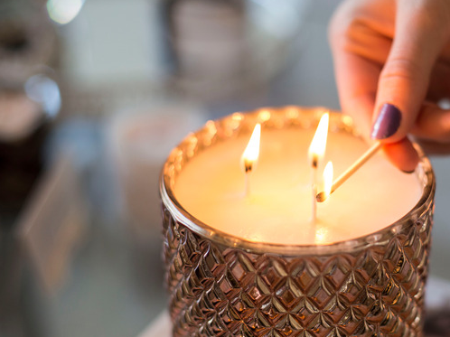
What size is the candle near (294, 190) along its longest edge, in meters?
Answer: 0.094 meters.
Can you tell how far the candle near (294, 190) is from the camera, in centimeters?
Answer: 38.2 centimeters.
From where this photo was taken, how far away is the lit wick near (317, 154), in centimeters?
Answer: 36.4 centimeters.
